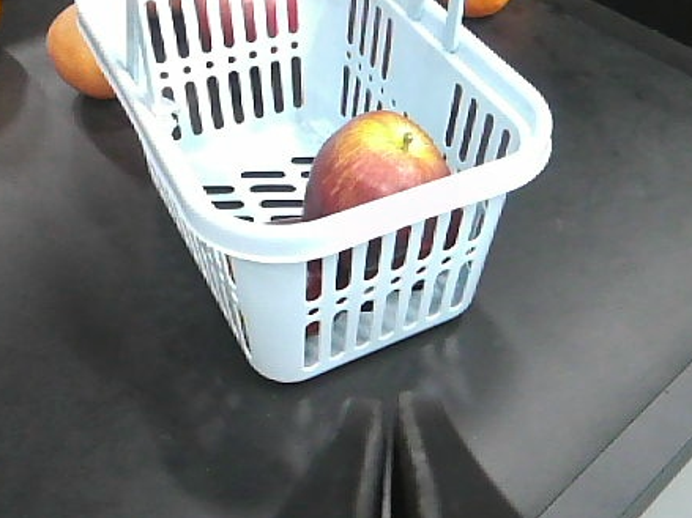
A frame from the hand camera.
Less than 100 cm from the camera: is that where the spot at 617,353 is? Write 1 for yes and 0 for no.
1
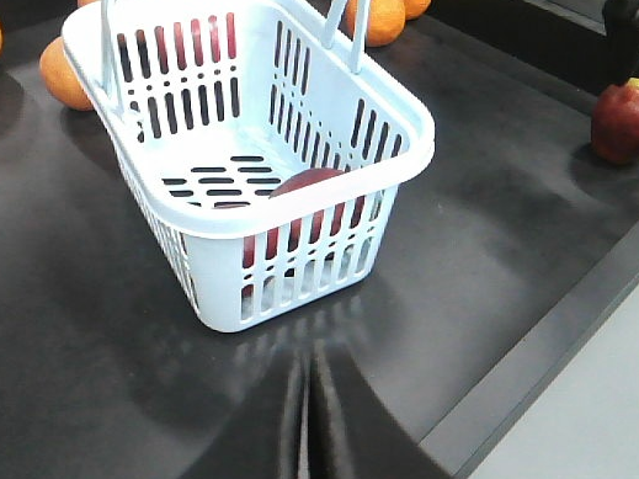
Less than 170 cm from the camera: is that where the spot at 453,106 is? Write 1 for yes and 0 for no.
1
